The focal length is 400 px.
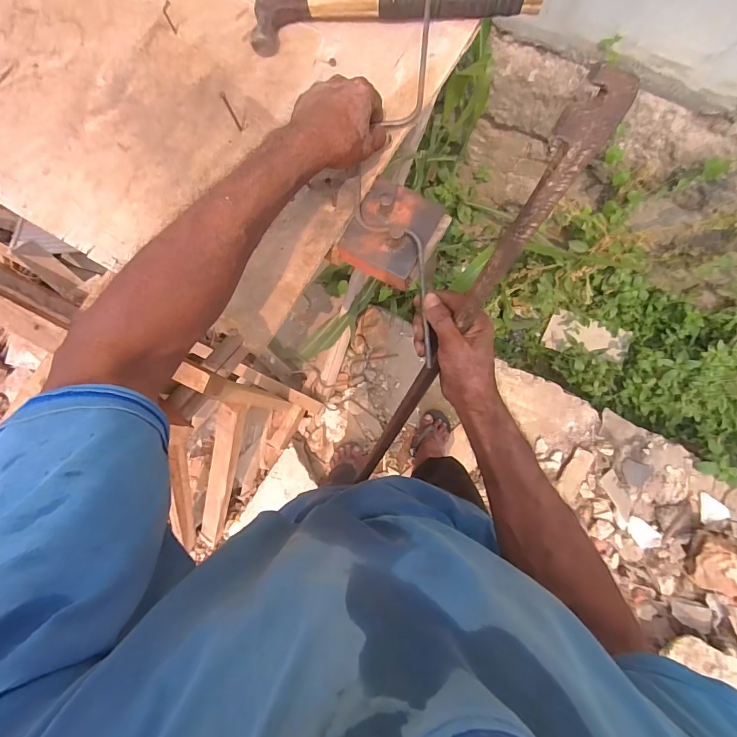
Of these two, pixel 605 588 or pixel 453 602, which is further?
pixel 605 588

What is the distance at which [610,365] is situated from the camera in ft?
5.389

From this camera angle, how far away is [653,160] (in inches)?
44.25

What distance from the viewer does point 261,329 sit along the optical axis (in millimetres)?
425

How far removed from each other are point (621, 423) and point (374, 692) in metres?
1.433

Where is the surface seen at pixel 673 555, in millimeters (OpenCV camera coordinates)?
(896, 545, 1254)

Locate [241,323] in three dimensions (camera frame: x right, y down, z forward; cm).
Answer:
(-13.7, -4.9, 42.7)

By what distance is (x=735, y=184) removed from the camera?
3.620 feet

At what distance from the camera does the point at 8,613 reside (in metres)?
0.150

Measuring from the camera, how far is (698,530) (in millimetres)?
1253

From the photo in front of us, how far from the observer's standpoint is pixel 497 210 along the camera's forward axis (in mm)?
1613

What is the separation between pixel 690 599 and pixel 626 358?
2.799ft

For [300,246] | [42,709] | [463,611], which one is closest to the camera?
[42,709]

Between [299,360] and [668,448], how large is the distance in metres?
1.239

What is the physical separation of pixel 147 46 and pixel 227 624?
2.096 ft

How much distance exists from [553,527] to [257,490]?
1101mm

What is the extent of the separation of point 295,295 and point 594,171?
51.64 inches

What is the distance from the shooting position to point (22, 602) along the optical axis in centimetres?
15.4

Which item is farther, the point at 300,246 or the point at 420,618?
the point at 300,246

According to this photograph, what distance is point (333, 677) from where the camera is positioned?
16.9 centimetres

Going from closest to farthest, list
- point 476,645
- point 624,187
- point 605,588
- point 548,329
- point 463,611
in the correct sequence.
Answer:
1. point 476,645
2. point 463,611
3. point 605,588
4. point 624,187
5. point 548,329

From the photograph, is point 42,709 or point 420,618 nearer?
point 42,709

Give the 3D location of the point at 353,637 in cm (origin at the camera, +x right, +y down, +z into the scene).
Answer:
(-0.8, 12.3, 19.3)
